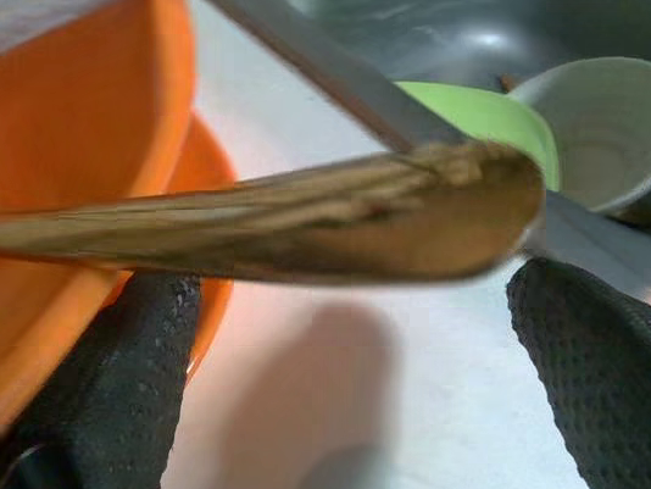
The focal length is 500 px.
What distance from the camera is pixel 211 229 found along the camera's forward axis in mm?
64

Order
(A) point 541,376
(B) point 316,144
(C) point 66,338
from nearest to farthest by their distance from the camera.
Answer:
(C) point 66,338 → (A) point 541,376 → (B) point 316,144

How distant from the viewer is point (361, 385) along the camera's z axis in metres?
0.119

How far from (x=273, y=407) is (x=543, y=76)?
39.8 centimetres

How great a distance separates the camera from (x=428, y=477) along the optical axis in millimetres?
108

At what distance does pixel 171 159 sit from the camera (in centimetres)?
7.4

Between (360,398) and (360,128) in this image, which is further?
(360,128)

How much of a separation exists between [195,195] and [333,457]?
0.234 ft

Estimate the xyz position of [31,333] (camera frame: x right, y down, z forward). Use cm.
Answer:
(-3.4, 1.0, 5.7)

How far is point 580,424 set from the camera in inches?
2.97

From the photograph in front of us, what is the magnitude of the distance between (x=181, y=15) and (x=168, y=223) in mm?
49

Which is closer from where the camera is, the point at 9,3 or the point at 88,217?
the point at 88,217

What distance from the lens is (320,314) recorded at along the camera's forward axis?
129 millimetres

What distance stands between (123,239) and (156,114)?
0.027 meters

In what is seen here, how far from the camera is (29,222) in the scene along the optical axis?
6.3cm

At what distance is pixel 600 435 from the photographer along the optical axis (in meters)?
0.071

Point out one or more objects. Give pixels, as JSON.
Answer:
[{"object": "wooden-handled utensil", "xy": [287, 218]}]

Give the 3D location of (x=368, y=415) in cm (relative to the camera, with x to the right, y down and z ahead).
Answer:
(1.0, 4.0, 11.5)
